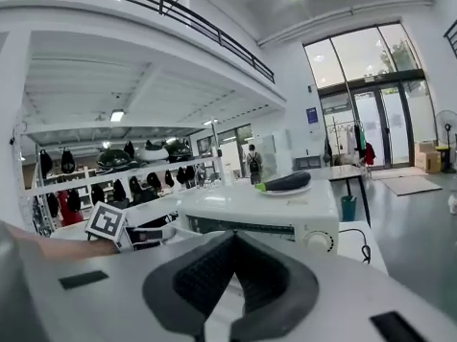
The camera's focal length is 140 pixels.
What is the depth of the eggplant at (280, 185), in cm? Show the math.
Real size ≈ 14.5 cm
Opposite edges: (261, 191), (311, 176)
Size in pixels = √((311 − 261)² + (191 − 176)²) = 52 px
Depth = focal length × real size ÷ size in pixels = 140 × 14.5 ÷ 52 = 39.0 cm
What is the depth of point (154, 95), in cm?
241.5
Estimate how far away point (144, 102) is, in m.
2.54
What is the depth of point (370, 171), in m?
3.09
